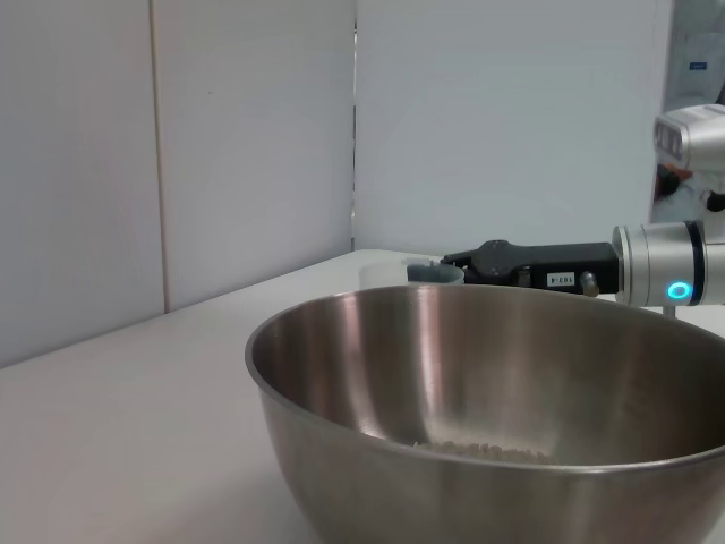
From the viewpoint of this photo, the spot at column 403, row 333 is 40.2 centimetres away.
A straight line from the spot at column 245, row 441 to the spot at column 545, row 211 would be 58.0 centimetres long.
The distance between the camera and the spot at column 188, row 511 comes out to 33.9 centimetres.
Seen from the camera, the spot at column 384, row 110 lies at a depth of 94.2 centimetres.
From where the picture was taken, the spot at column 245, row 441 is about 41.1 centimetres away.
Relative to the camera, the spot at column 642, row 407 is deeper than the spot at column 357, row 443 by 11.6 centimetres.
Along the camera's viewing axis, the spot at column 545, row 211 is 87.1 centimetres out.
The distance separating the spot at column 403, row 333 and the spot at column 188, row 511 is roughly 15.0 centimetres.
